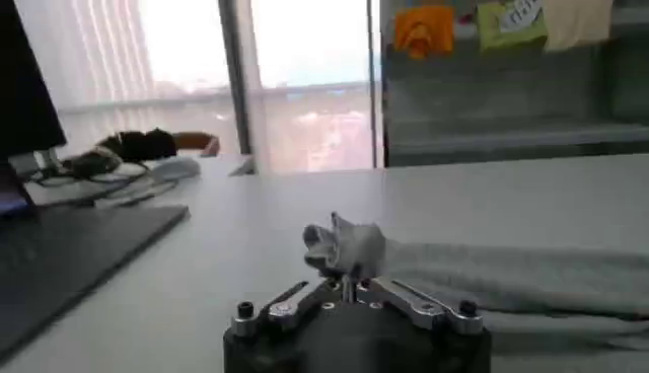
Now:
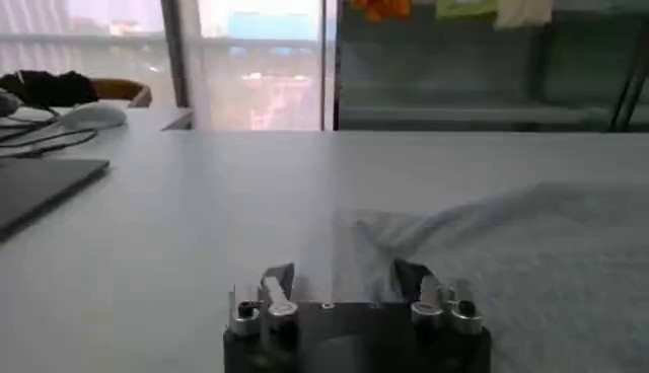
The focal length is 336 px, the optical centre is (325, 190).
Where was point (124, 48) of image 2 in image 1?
[196, 103]
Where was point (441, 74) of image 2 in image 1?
[494, 102]
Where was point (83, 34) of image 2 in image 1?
[165, 96]
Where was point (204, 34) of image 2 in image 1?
[264, 87]
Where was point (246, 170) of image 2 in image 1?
[302, 211]
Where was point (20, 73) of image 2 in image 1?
[120, 134]
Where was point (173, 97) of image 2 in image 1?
[238, 143]
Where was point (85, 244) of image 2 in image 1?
[172, 278]
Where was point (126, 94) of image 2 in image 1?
[199, 144]
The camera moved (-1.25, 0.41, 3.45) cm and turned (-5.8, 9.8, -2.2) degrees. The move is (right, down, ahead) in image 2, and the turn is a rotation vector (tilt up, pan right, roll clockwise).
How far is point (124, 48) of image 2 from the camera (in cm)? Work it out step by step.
Same point in image 1: (196, 103)
Lens distortion: small
Without the rotation = (196, 103) rotated by (5.8, -9.8, 2.2) degrees = (123, 49)
Disparity in x = 123 - 124 = -1 px, too small to triangulate
Estimated depth ≈ 157.4 cm
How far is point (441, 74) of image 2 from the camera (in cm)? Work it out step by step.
Same point in image 1: (494, 102)
Lens distortion: small
Without the rotation = (494, 102) rotated by (5.8, -9.8, 2.2) degrees = (435, 77)
Disparity in x = 435 - 441 = -6 px, too small to triangulate
Estimated depth ≈ 145.9 cm
